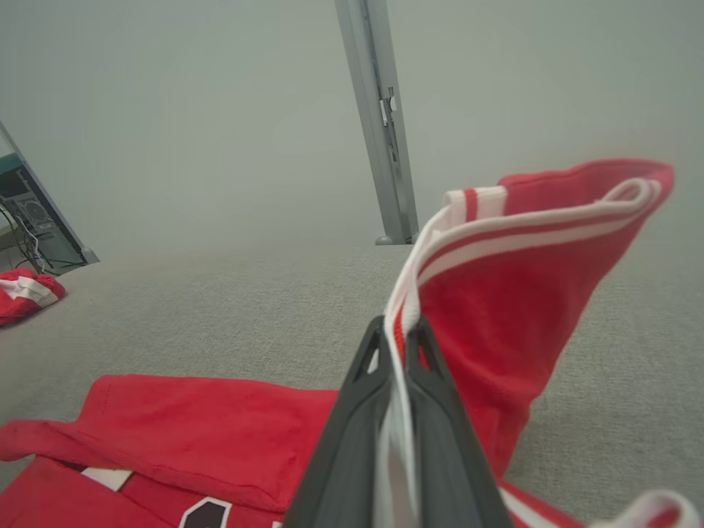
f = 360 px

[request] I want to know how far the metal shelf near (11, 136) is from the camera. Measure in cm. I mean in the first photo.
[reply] 99.4 centimetres.
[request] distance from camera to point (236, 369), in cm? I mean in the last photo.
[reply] 27.8 centimetres.
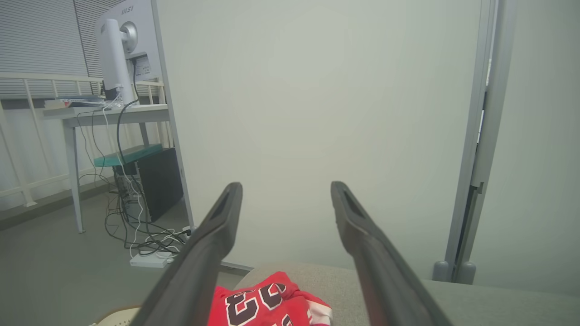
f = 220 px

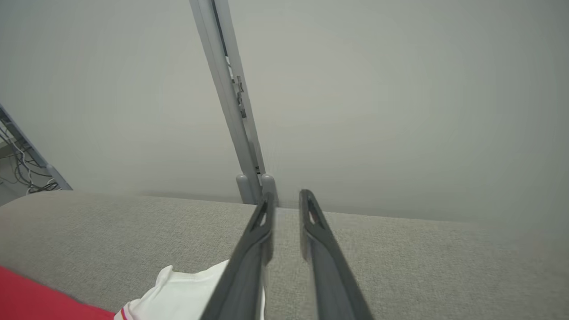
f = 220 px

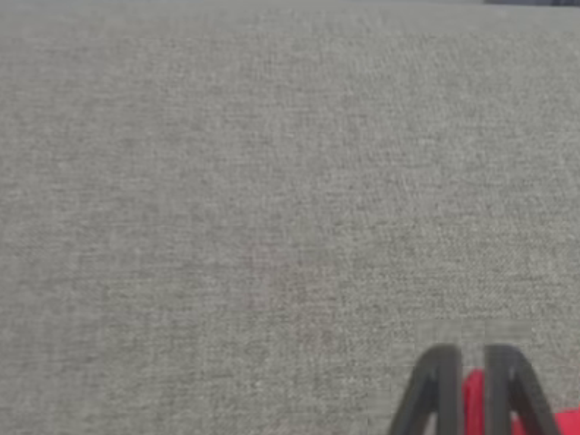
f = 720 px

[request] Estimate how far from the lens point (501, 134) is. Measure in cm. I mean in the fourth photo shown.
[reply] 20.5 centimetres.
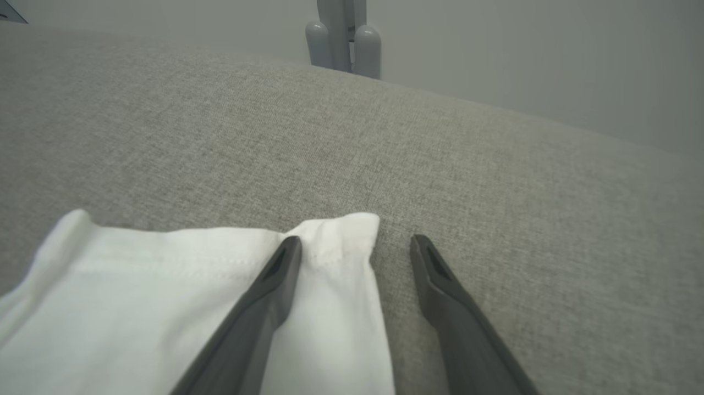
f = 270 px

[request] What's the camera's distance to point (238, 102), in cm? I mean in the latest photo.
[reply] 15.7 centimetres.
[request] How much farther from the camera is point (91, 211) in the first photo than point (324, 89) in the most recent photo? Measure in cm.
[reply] 89.1 centimetres.
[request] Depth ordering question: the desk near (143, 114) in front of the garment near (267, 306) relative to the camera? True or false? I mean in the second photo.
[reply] False.
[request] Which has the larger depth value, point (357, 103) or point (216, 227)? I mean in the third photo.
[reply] Point (357, 103).
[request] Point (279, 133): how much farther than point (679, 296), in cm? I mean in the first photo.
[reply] 46.8 centimetres.
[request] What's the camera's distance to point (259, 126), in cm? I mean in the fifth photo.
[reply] 14.3 centimetres.
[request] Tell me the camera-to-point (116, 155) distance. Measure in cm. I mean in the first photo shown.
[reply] 89.8 centimetres.
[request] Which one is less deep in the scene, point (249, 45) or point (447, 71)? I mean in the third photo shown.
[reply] Point (447, 71).
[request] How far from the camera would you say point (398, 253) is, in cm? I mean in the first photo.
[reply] 40.2 centimetres.
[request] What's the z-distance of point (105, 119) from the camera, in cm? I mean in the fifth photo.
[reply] 15.8 centimetres.
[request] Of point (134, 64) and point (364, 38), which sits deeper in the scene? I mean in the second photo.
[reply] Point (134, 64).
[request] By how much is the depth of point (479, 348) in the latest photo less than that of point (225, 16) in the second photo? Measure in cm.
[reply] 61.9 centimetres.
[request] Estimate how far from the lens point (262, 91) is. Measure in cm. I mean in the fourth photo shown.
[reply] 22.0 centimetres.
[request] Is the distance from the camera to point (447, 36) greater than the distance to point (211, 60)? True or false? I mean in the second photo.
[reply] False.
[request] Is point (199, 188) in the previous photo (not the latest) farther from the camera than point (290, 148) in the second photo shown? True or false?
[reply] False.
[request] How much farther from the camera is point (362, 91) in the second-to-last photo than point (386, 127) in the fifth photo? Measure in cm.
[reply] 8.3 centimetres.
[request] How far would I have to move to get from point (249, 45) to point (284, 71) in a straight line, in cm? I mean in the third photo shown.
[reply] 8.4 centimetres.
